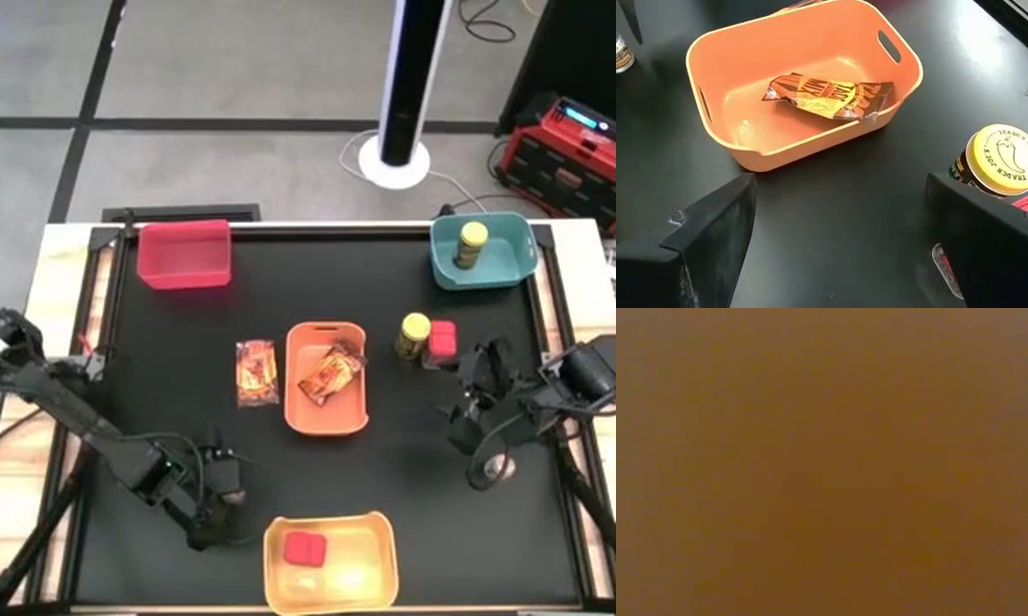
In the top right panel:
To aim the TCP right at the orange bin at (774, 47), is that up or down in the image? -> up
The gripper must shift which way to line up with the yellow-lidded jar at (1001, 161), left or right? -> right
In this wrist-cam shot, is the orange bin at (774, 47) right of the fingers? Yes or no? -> no
